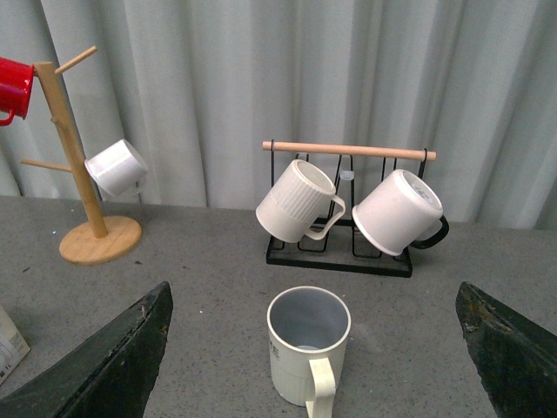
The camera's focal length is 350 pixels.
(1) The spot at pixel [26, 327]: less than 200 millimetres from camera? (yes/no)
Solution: No.
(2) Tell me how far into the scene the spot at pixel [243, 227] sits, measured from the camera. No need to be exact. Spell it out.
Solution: Six hundred thirty-four millimetres.
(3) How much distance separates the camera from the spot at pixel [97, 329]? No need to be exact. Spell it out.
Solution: Four hundred thirty-seven millimetres.
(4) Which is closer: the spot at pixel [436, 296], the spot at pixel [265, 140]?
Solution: The spot at pixel [436, 296].
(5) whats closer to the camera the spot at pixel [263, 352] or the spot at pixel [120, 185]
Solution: The spot at pixel [263, 352].
